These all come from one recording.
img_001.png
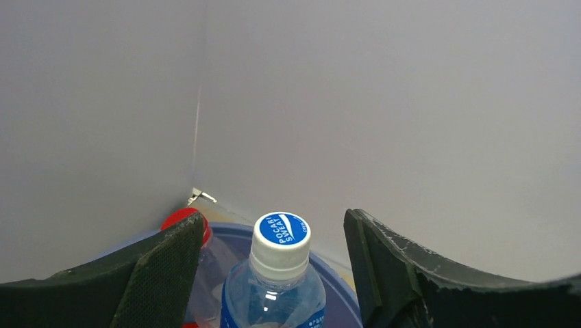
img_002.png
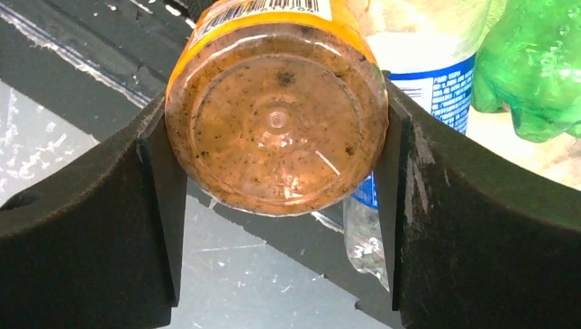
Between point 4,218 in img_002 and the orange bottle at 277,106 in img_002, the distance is 69 millimeters.
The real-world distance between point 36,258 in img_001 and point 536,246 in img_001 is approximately 670 millimeters.
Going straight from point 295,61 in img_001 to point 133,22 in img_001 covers 207 millimeters.
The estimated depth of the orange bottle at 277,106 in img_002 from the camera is 109 millimeters.
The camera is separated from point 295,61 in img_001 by 429 millimeters.
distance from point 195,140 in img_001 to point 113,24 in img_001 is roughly 280 millimeters
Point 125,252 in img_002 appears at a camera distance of 85 millimeters.
